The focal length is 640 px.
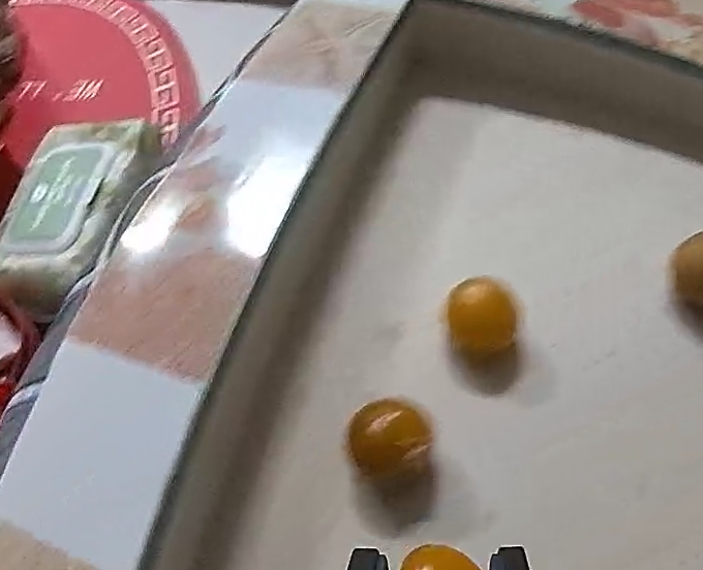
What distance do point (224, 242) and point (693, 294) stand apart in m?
0.152

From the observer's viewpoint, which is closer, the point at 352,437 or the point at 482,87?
the point at 352,437

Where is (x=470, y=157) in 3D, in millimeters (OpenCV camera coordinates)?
(41, -47, 223)

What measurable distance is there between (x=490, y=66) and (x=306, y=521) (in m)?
0.183

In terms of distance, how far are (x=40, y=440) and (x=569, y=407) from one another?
0.162 meters

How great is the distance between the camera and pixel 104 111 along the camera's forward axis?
0.546 meters

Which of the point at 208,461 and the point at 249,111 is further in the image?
the point at 249,111

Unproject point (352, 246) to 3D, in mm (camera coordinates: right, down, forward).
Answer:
(0, -12, 205)

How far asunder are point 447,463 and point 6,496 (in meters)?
0.138

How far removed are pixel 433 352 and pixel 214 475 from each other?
71mm

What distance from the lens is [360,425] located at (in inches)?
5.98

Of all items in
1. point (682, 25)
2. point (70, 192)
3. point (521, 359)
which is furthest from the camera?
point (70, 192)

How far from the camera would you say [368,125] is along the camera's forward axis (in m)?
0.214

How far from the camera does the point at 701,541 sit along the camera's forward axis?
5.76 inches

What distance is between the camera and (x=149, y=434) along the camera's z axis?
18.0 cm

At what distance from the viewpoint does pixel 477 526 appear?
15.5 centimetres

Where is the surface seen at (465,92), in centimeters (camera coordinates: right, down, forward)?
(4.3, -7.7, 24.2)

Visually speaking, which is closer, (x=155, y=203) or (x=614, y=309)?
(x=614, y=309)

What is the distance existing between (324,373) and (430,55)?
0.139 m

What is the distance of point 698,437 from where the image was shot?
6.41 inches

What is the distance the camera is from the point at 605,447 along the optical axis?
163 mm

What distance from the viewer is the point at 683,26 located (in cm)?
27.3

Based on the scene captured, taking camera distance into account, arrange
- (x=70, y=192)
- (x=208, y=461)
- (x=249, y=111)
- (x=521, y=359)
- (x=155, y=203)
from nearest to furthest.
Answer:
(x=208, y=461)
(x=521, y=359)
(x=155, y=203)
(x=249, y=111)
(x=70, y=192)
